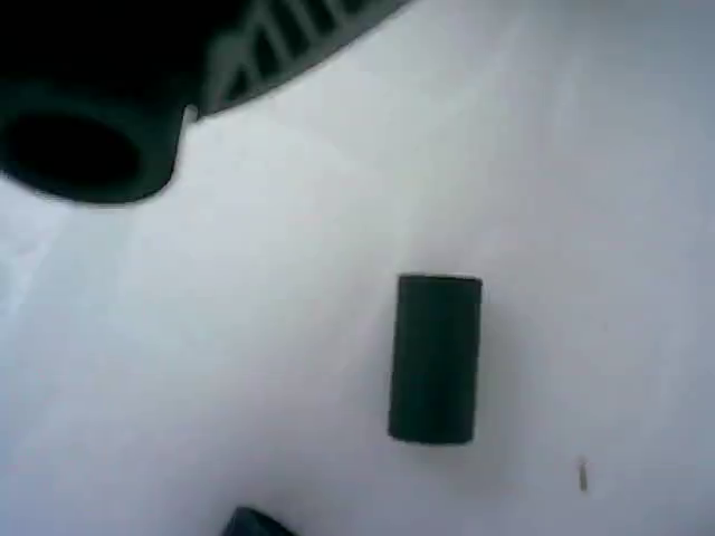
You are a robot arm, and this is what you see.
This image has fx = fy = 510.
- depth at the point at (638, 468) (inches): 6.4
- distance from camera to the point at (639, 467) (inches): 6.4
